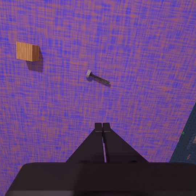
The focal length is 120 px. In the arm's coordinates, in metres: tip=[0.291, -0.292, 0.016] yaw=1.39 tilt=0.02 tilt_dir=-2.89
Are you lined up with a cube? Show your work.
Cube: at (27, 51)
Spot straight below the gripper: (99, 99)
Gap right in the picture ≈ -0.110 m
Gap up in the picture ≈ 0.086 m
Picture right, in the arm's axes = (cos(yaw), sin(yaw)) = (cos(1.39), sin(1.39)) = (0.180, 0.984)
Picture up, in the arm's axes = (-sin(yaw), cos(yaw)) = (-0.984, 0.180)
Move = gap right × picture right + gap up × picture up = -0.110 × (0.180, 0.984) + 0.086 × (-0.984, 0.180) = (-0.104, -0.093) m
Goal = tip + move = (0.291, -0.292) + (-0.104, -0.093) = (0.187, -0.385) m
Distance to move = √((-0.104)² + (-0.093)²) = 0.140 m
Lined up (within 0.02 m)? 0.140 ≥ 0.02, so no
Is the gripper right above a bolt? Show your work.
Bolt: at (96, 77)
Spot straight below the gripper: (99, 99)
Gap right in the picture ≈ -0.006 m
Gap up in the picture ≈ 0.044 m
Picture right, in the arm's axes = (cos(yaw), sin(yaw)) = (cos(1.39), sin(1.39)) = (0.180, 0.984)
Picture up, in the arm's axes = (-sin(yaw), cos(yaw)) = (-0.984, 0.180)
Move = gap right × picture right + gap up × picture up = -0.006 × (0.180, 0.984) + 0.044 × (-0.984, 0.180) = (-0.044, 0.002) m
Goal = tip + move = (0.291, -0.292) + (-0.044, 0.002) = (0.247, -0.290) m
Distance to move = √((-0.044)² + 0.002²) = 0.044 m
Lined up (within 0.02 m)? 0.044 ≥ 0.02, so no
